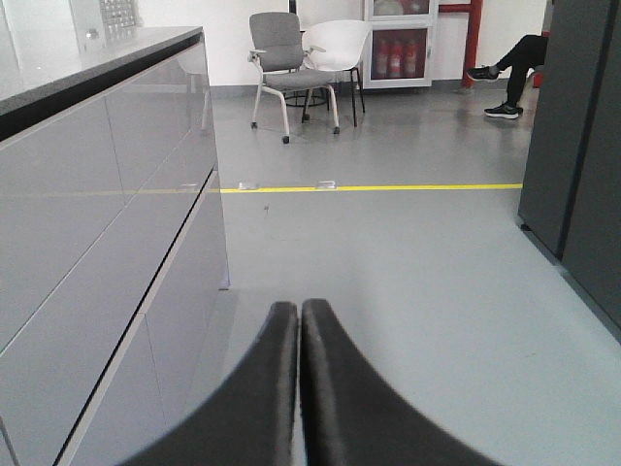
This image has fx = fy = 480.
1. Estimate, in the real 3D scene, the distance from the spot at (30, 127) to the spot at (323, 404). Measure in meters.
0.55 m
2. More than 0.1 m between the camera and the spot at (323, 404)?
no
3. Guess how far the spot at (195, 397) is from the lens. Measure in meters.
1.27 m
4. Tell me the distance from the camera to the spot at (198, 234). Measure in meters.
1.25 m
